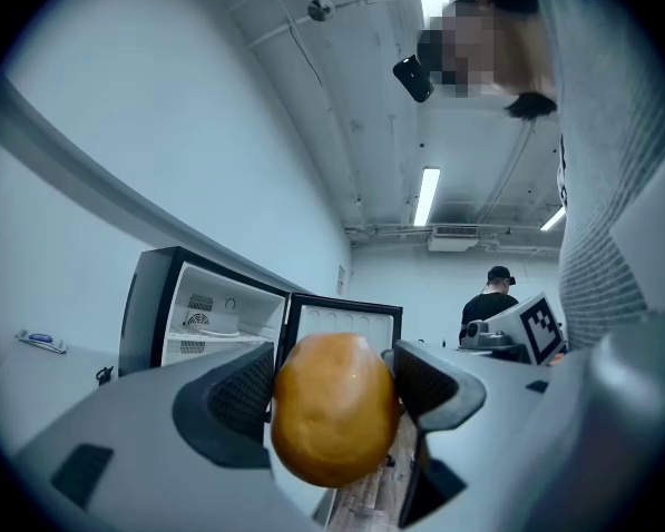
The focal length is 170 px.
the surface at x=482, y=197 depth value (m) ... 2.21
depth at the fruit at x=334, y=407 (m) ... 0.08
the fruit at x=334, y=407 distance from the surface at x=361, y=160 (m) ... 2.60
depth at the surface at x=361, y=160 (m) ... 2.11
